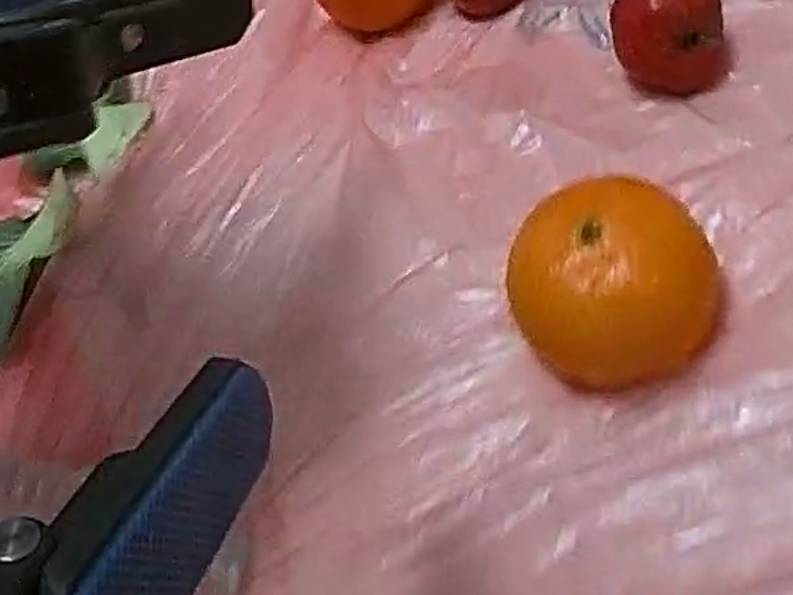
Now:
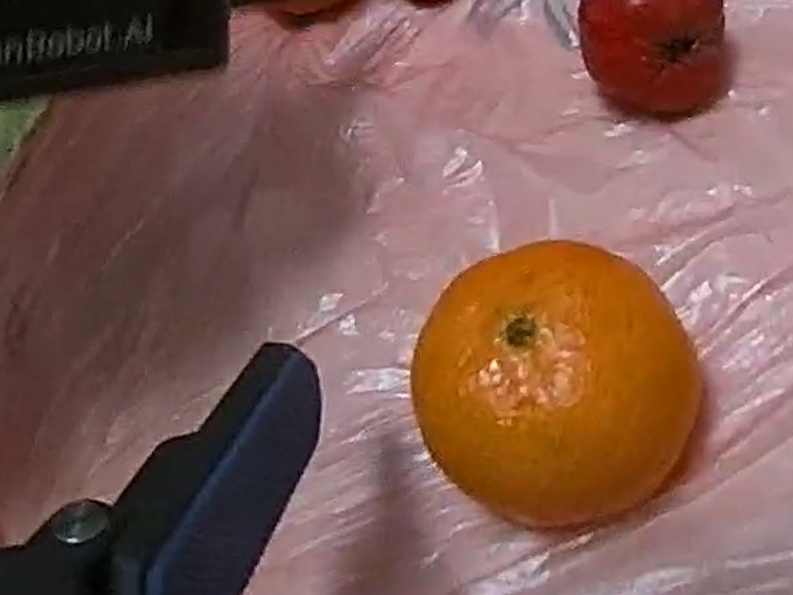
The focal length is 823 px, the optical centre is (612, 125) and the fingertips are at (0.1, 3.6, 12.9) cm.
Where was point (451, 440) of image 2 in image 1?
[542, 313]
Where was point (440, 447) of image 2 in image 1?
[533, 322]
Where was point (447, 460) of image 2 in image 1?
[538, 334]
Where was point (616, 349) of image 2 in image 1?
[660, 242]
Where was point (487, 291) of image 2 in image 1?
[562, 210]
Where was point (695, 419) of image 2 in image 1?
[716, 303]
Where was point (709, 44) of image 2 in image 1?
[712, 37]
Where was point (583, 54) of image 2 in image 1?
[614, 49]
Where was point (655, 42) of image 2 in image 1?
[671, 36]
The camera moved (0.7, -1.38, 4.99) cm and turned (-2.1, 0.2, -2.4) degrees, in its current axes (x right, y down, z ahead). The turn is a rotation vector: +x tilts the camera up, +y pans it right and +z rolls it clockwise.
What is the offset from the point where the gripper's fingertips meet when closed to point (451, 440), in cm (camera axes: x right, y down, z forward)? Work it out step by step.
In image 1: (542, 313)
Lens distortion: too large to triangulate
Depth ≈ 11.0 cm
Right of the camera ≈ -2.3 cm
Down from the camera ≈ 4.5 cm
Offset = (right, down, depth) - fingertips = (-2.3, 4.5, 11.0) - (0.1, 3.6, 12.9) = (-2.4, 0.9, -1.9) cm
Is that point where the fingertips would close? maybe
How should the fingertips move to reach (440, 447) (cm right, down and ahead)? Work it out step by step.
In image 1: (533, 322)
Lens distortion: too large to triangulate
Depth ≈ 11.1 cm
Right of the camera ≈ -2.5 cm
Down from the camera ≈ 4.7 cm
Offset = (right, down, depth) - fingertips = (-2.5, 4.7, 11.1) - (0.1, 3.6, 12.9) = (-2.6, 1.1, -1.8) cm
Is that point where the fingertips would close? maybe
